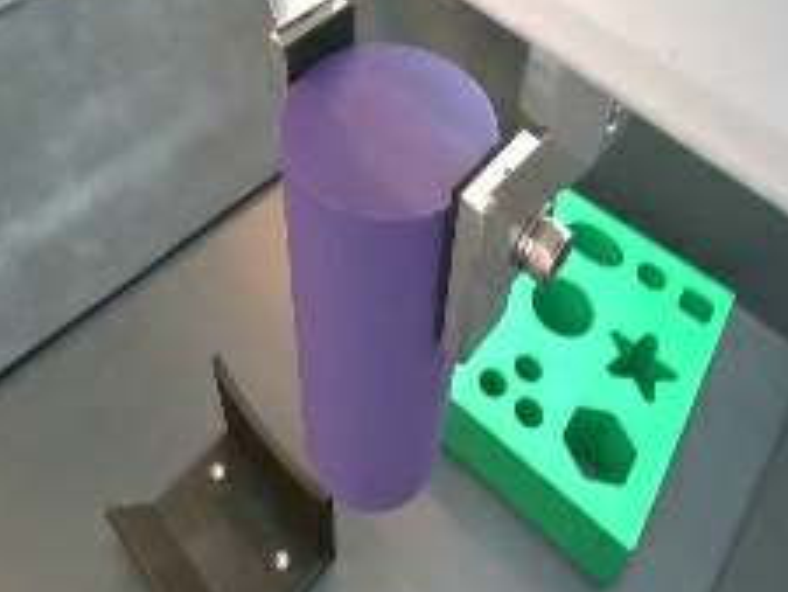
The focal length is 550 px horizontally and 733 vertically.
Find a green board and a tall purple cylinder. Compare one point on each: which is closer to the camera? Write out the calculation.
Green board: pixel (576, 408), depth ~ 40.8 cm
Tall purple cylinder: pixel (376, 141), depth ~ 11.7 cm
Depths: 11.7 < 40.8
Closer to the camera: tall purple cylinder
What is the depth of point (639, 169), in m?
0.549
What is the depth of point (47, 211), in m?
0.488
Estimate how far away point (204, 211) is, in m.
0.559
